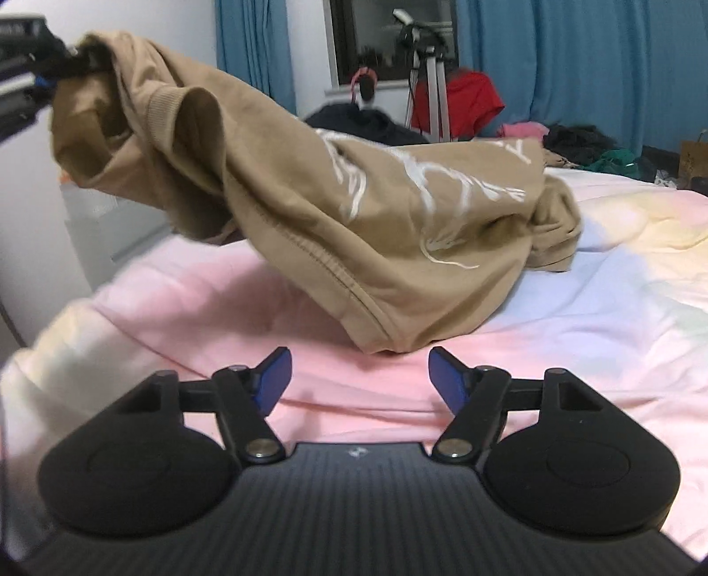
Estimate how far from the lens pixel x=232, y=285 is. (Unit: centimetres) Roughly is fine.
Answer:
Maybe 32 centimetres.
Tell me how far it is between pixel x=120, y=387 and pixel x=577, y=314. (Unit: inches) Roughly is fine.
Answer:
Straight line: 15 inches.
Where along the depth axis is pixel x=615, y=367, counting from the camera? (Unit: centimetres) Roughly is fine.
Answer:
19 centimetres from the camera.
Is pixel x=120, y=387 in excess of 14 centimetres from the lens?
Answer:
yep
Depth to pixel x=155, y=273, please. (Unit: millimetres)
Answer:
Close to 346 millimetres.
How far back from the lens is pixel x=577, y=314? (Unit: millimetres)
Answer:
It's about 235 millimetres away.
